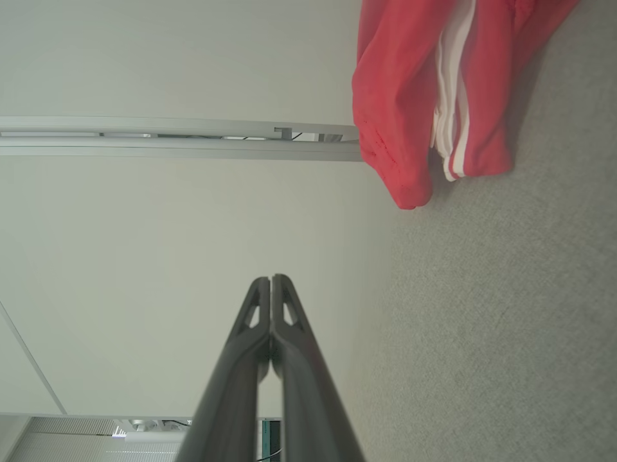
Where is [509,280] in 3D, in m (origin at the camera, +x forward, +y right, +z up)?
(0.209, 0.122, -0.030)

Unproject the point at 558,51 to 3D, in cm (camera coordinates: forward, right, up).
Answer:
(17.9, 13.2, 9.6)

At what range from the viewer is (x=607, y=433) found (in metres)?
0.144

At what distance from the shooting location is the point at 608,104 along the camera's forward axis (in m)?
0.152

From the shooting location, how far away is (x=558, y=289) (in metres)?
0.174

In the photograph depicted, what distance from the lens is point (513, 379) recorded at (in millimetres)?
200

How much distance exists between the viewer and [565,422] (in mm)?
165

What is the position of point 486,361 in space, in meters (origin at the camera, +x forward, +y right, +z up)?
(0.226, 0.118, -0.087)

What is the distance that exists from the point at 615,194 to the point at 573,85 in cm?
6.2

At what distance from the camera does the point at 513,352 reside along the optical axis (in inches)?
7.91

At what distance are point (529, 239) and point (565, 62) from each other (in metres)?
0.094

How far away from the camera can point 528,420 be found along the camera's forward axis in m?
0.187

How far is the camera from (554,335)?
0.174 metres

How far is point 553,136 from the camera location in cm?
18.2

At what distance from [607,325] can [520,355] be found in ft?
0.189
